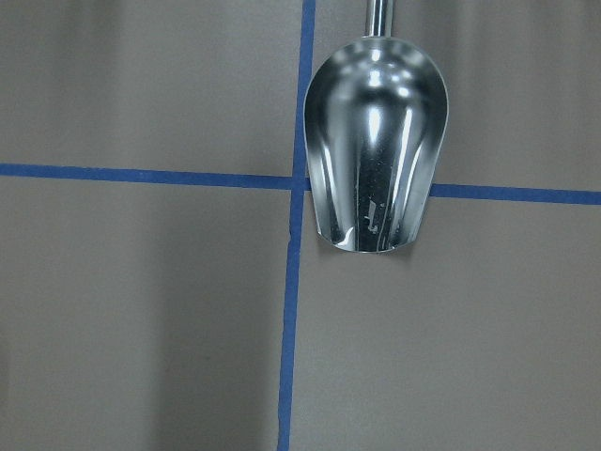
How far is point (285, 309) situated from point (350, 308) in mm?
49

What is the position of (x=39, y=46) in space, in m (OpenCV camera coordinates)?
(-0.211, -0.143, 0.348)

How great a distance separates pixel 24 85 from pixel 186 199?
162 mm

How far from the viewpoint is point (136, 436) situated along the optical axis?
0.34 metres

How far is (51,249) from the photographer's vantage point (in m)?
0.34

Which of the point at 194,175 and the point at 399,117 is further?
the point at 194,175

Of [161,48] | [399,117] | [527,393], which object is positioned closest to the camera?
[399,117]

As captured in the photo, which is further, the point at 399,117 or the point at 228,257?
the point at 228,257

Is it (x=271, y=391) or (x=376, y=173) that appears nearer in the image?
(x=376, y=173)

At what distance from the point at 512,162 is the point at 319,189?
0.15 meters

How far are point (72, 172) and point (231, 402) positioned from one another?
0.22 m

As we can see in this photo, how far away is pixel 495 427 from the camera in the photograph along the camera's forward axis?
32.2 cm

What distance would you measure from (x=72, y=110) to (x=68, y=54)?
45mm

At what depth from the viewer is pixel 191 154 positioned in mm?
339

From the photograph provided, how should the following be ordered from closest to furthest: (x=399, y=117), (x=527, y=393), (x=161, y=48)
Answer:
(x=399, y=117) → (x=527, y=393) → (x=161, y=48)

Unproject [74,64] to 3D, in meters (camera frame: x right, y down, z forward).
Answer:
(-0.181, -0.128, 0.346)

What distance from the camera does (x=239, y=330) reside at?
13.18 inches

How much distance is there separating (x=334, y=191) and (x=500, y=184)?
12.7 centimetres

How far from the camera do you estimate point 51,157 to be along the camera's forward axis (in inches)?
13.62

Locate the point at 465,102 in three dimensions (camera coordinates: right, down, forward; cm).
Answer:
(12.4, -9.2, 32.8)

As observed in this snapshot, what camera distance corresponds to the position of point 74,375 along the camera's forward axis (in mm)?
341

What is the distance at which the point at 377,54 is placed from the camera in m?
0.29

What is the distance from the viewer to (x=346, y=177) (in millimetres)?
304
